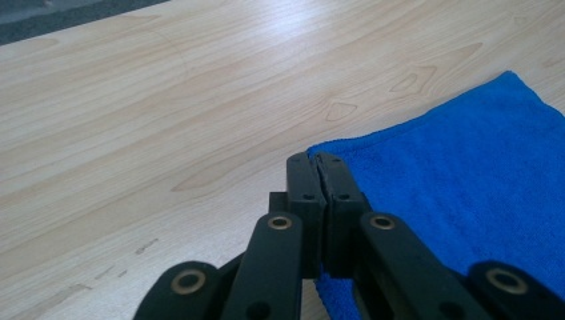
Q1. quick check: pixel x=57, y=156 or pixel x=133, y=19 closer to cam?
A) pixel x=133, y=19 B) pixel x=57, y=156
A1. B) pixel x=57, y=156

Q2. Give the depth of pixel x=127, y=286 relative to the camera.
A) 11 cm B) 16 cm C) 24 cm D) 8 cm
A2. B) 16 cm

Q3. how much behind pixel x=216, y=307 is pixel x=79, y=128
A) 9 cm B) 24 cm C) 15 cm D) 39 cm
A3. C) 15 cm

